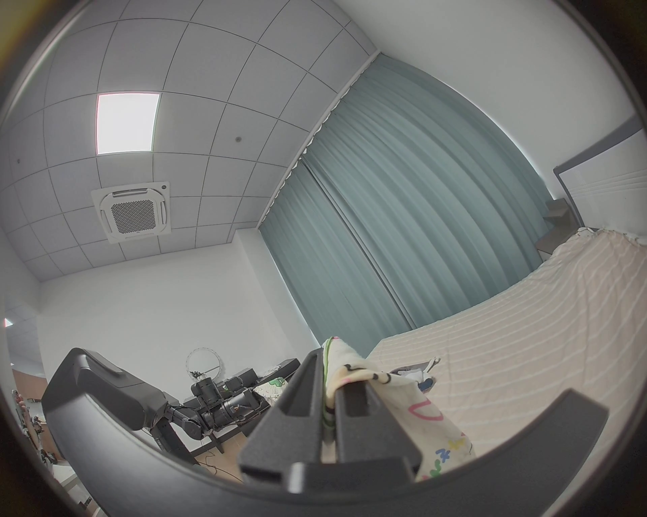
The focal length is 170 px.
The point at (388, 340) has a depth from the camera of 152.6 cm.
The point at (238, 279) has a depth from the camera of 289.9 cm.
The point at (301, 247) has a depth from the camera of 255.2 cm.
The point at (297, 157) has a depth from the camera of 226.3 cm.
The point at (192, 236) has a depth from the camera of 243.8 cm.
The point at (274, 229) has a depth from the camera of 295.2 cm.
